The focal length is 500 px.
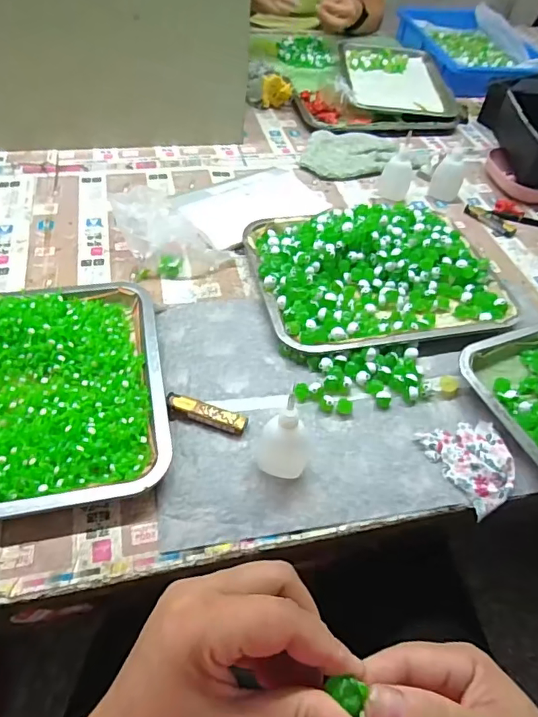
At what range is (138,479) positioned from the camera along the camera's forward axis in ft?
1.36

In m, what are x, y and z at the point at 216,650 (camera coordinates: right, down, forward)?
(-0.021, 0.114, 0.197)

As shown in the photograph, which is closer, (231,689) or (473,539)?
(231,689)

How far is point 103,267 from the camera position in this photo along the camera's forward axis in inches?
24.01

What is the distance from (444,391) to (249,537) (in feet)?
0.84

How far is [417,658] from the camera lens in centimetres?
23.8

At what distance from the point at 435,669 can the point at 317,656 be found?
0.223 ft

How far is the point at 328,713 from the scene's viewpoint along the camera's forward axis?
203 mm

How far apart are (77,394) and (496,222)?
61.2 cm

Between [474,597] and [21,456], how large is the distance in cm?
105.7

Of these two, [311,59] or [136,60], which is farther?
[311,59]

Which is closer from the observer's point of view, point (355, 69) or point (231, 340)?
point (231, 340)

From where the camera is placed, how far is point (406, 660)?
237 mm

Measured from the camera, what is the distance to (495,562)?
3.621 feet

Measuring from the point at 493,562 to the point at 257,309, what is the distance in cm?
88.8

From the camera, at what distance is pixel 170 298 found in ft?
1.91

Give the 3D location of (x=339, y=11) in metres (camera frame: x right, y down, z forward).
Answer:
(0.142, -0.693, 1.004)

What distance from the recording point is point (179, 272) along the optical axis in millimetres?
608

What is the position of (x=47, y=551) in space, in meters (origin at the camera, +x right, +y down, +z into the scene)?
(-0.172, 0.149, 0.390)

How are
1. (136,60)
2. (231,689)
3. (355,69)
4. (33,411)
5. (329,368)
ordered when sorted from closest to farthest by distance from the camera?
(231,689) → (33,411) → (329,368) → (136,60) → (355,69)

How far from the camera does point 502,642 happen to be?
1053 millimetres

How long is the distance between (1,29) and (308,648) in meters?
0.89

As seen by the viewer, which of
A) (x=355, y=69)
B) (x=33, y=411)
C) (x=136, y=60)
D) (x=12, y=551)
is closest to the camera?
(x=12, y=551)
